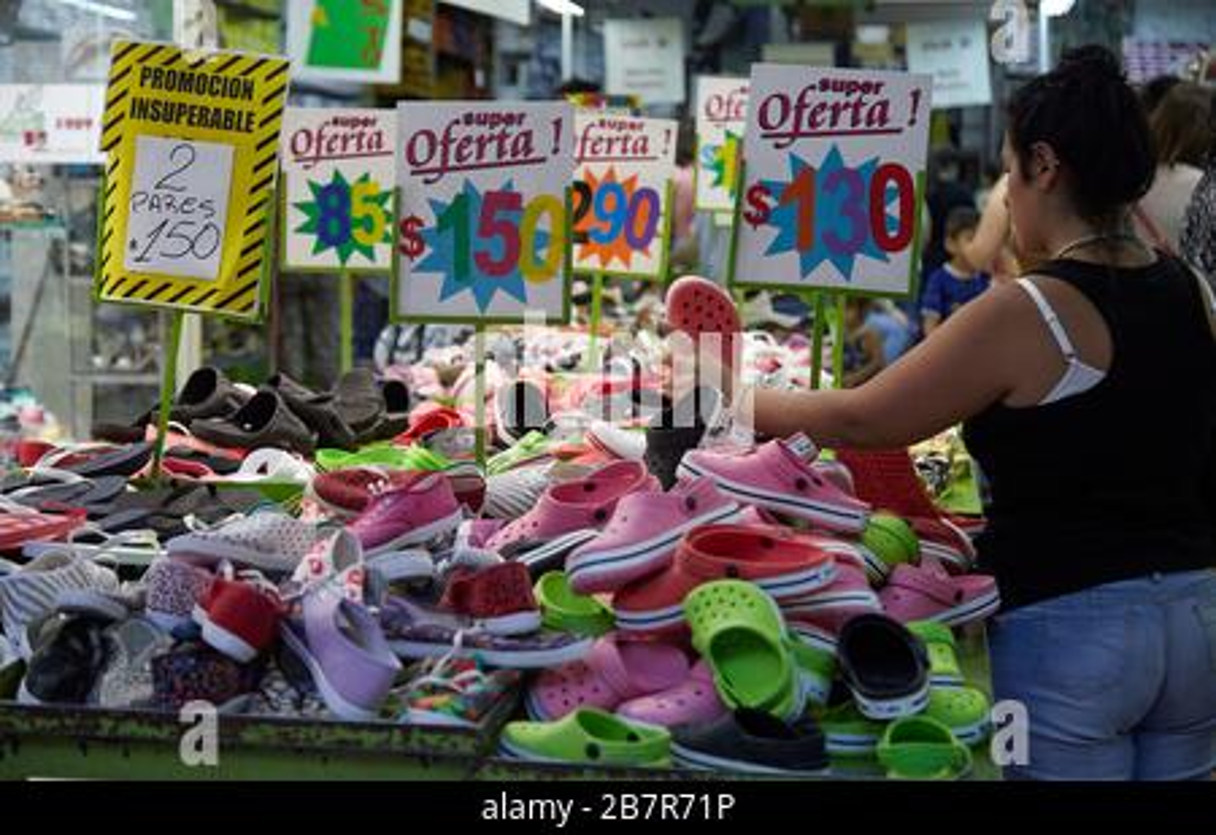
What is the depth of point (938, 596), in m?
2.391
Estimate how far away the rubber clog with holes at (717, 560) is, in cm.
213.7
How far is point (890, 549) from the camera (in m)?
2.512
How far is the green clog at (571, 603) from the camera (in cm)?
226.0
